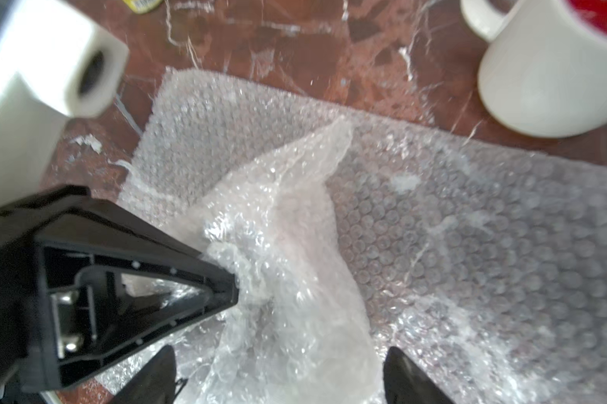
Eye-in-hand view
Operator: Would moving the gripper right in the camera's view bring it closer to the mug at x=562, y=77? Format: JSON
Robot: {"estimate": "yes"}
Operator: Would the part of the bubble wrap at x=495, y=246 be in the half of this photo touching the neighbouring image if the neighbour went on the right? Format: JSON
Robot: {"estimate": "yes"}
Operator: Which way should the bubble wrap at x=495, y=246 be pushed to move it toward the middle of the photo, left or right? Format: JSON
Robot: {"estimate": "left"}
